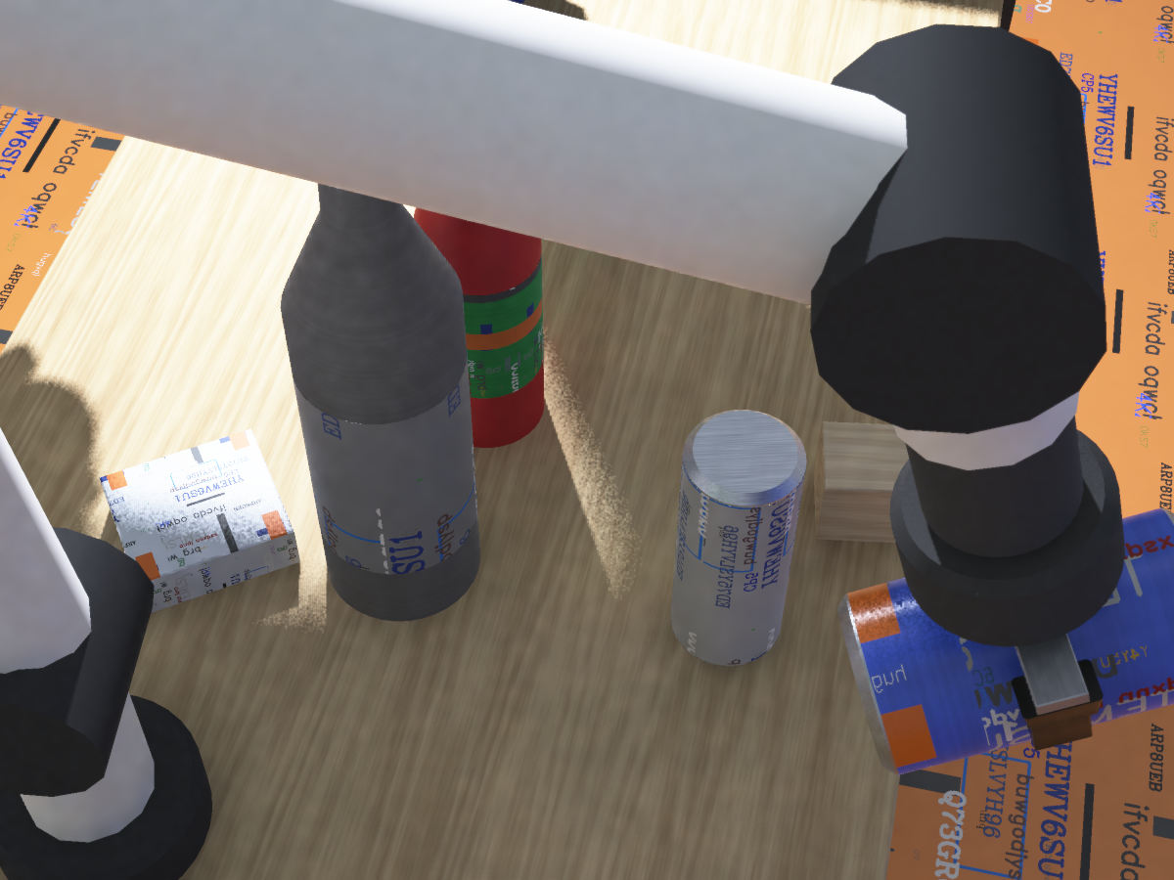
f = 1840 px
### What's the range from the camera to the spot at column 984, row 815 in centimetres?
Looks like 152.5cm.

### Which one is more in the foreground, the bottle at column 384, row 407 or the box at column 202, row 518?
The bottle.

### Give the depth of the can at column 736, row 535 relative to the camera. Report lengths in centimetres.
About 78.9cm.

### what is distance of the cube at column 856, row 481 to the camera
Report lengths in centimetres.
About 89.2cm.

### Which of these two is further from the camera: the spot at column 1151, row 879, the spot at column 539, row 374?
Farther: the spot at column 1151, row 879

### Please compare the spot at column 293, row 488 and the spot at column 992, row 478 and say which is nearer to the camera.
The spot at column 992, row 478 is nearer the lens.

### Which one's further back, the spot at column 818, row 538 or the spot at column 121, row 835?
It's the spot at column 818, row 538.

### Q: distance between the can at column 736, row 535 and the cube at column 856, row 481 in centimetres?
12.4cm or so.

